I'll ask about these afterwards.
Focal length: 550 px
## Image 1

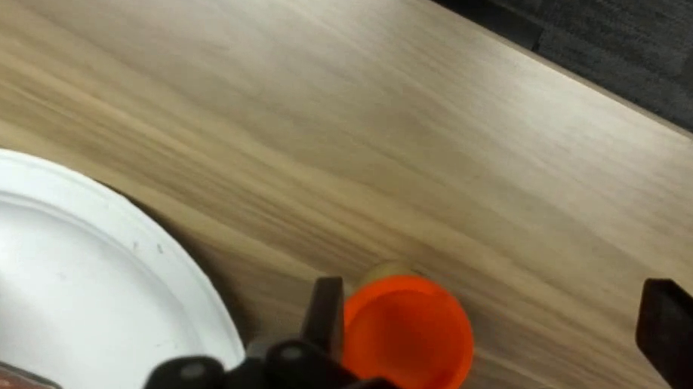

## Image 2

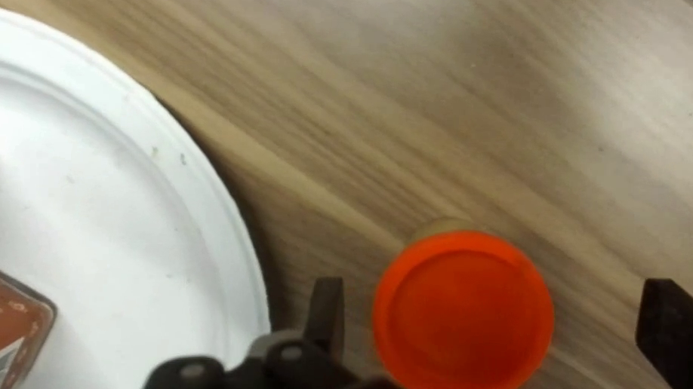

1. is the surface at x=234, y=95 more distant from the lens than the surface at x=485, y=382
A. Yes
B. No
A. Yes
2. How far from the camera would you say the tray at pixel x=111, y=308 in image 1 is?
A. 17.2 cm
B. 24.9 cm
B. 24.9 cm
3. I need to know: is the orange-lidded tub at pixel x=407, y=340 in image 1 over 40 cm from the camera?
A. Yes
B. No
B. No
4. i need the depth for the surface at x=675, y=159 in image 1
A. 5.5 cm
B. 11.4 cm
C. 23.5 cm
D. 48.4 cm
C. 23.5 cm
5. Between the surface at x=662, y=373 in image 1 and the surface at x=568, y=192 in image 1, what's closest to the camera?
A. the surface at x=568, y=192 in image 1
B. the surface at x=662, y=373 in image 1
B. the surface at x=662, y=373 in image 1
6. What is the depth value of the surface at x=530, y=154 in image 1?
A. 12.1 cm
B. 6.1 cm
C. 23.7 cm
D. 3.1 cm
C. 23.7 cm
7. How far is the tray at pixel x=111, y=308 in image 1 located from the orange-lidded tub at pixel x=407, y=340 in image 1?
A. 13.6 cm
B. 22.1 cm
A. 13.6 cm
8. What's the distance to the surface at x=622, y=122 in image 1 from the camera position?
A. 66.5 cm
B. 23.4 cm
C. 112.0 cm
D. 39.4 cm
B. 23.4 cm
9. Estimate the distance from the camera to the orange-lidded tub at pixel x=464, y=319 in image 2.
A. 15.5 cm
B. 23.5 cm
A. 15.5 cm
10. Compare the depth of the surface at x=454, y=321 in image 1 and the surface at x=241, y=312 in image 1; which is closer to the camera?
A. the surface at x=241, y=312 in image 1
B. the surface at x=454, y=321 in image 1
B. the surface at x=454, y=321 in image 1
